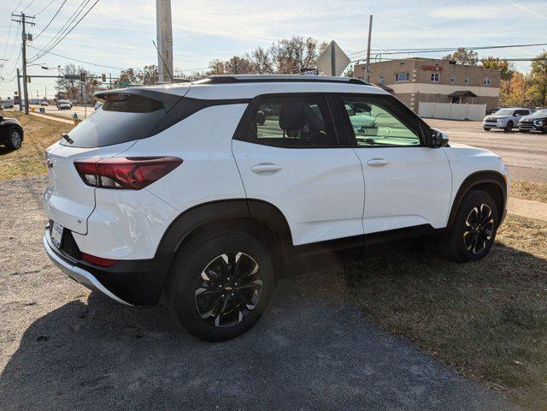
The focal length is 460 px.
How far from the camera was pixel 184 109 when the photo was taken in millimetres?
3076

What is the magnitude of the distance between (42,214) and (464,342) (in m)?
6.09

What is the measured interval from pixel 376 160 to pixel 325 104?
63cm

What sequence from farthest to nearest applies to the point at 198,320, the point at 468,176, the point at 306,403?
the point at 468,176 → the point at 198,320 → the point at 306,403

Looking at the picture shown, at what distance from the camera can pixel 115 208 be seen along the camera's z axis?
9.30 feet

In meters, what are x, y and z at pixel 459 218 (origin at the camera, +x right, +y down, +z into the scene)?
(1.87, 0.13, 4.60)

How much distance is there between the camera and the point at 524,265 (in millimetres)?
4832

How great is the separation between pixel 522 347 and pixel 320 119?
2236mm

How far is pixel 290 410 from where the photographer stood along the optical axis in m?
2.60

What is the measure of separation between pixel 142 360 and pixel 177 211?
3.51ft

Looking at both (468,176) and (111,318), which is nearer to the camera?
(111,318)

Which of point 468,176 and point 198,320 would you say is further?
point 468,176

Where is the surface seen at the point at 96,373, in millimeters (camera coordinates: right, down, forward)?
(-1147, 1086, 2951)

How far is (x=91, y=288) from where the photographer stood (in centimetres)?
304

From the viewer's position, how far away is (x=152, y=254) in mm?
2920

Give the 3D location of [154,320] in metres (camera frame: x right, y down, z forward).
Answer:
(-0.97, 0.93, 3.70)

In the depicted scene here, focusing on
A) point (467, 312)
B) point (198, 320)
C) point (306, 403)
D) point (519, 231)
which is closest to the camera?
point (306, 403)

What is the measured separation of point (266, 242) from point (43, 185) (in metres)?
7.47

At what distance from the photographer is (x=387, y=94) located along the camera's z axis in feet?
13.5

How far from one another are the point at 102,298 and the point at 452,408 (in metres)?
2.95

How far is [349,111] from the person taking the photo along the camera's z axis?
386cm

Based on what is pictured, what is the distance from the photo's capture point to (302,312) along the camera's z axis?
12.6 feet

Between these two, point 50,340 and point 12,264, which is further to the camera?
point 12,264
